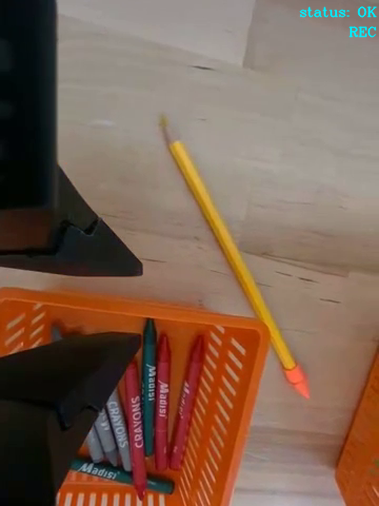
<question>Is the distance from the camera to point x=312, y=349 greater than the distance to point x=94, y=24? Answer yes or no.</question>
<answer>Yes.</answer>
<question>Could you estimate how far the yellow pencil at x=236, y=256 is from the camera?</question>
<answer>Approximately 19.0 centimeters.</answer>
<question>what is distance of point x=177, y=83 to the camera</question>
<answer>Approximately 17.6 centimeters.</answer>
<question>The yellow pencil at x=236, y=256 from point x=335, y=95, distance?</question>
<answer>Approximately 10.1 centimeters.</answer>
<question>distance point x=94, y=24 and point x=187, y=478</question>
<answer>Approximately 24.7 centimeters.</answer>
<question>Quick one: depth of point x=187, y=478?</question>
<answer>Approximately 19.7 centimeters.</answer>
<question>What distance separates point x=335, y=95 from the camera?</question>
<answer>Approximately 19.0 centimeters.</answer>
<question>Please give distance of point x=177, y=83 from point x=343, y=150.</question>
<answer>Approximately 9.8 centimeters.</answer>
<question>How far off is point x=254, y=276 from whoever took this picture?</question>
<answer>Approximately 20.0 centimeters.</answer>
